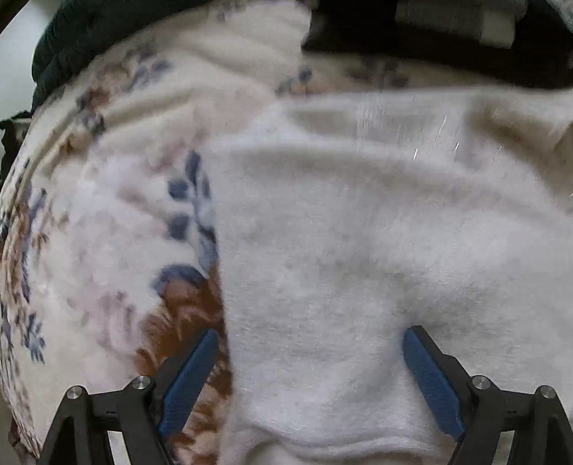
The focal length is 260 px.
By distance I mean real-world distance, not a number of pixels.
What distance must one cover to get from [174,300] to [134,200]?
0.301ft

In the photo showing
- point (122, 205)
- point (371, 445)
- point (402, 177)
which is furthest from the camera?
point (122, 205)

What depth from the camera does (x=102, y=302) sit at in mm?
162

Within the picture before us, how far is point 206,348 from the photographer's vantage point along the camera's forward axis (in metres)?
0.099

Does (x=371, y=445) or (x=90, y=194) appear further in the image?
(x=90, y=194)

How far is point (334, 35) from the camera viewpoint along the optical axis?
17.5 cm

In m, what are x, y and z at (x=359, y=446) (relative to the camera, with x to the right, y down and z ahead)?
(0.032, 0.099, 0.088)

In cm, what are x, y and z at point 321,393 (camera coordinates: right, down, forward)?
(1.5, 7.5, 10.5)

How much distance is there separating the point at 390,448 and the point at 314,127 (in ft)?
0.577

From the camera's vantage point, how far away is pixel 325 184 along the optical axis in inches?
5.18

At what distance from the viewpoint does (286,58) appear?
0.202 meters

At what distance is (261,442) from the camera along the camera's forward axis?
4.17 inches

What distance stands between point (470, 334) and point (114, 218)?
254 mm

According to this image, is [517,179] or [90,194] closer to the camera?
[517,179]

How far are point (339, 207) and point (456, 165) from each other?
0.234ft

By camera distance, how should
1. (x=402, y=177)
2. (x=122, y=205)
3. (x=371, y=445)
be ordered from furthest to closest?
(x=122, y=205) > (x=402, y=177) > (x=371, y=445)

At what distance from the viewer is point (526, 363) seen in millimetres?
79

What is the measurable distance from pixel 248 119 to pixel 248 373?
17.0 centimetres

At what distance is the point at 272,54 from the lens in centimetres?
20.7

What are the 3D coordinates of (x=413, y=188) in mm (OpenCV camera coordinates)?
(64, -24, 121)

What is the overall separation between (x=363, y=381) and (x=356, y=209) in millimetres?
83

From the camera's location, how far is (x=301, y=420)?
101 millimetres
